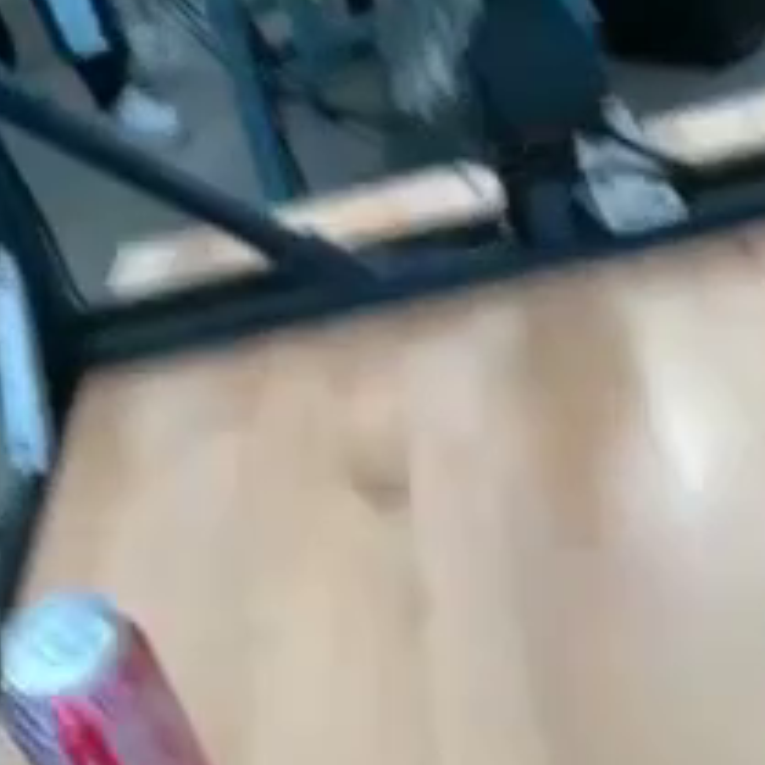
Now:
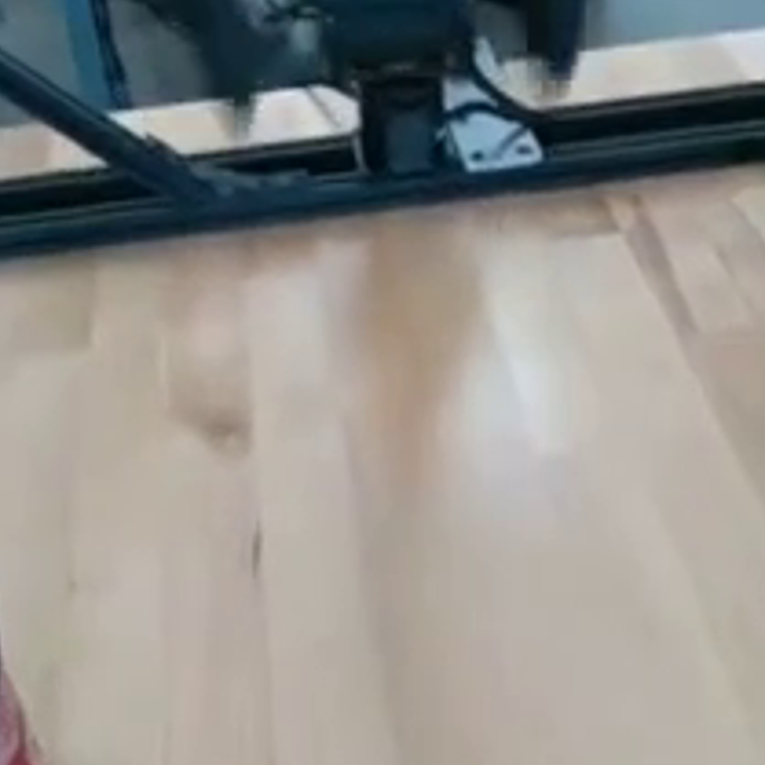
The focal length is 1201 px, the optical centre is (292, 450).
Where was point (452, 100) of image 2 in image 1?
[590, 165]
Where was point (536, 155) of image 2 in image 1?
[679, 207]
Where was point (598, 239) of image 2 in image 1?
[746, 283]
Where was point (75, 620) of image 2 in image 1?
[252, 672]
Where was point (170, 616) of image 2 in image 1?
[338, 664]
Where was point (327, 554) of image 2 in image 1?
[484, 599]
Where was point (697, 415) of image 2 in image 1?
out of view
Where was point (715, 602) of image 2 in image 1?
out of view
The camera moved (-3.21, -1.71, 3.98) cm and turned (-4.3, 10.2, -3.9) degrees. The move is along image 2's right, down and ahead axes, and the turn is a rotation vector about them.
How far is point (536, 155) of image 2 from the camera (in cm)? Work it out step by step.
Match in image 1: (679, 207)
Lens distortion: small
Corrected for the turn = (679, 207) rotated by (4.3, -10.2, 3.9) degrees = (476, 143)
Disparity in x = 476 - 536 = -60 px
Pixels from centre = 476 - 292 = 184 px
Depth = (focal length · move right - pixels from centre · move ahead) / disparity = (1201 · (-3.21) - 184 · 3.98) / (-60) = (-3855.21 - 732.32) / (-60) = -4587.53 / (-60) = 76.5 cm
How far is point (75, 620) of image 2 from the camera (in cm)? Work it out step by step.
Match in image 1: (252, 672)
Lens distortion: small
Corrected for the turn = (252, 672) rotated by (4.3, -10.2, 3.9) degrees = (24, 573)
Disparity in x = 24 - 75 = -51 px
Pixels from centre = 24 - 292 = -268 px
Depth = (focal length · move right - pixels from centre · move ahead) / disparity = (1201 · (-3.21) - (-268) · 3.98) / (-51) = (-3855.21 - (-1066.64)) / (-51) = -2788.57 / (-51) = 54.7 cm
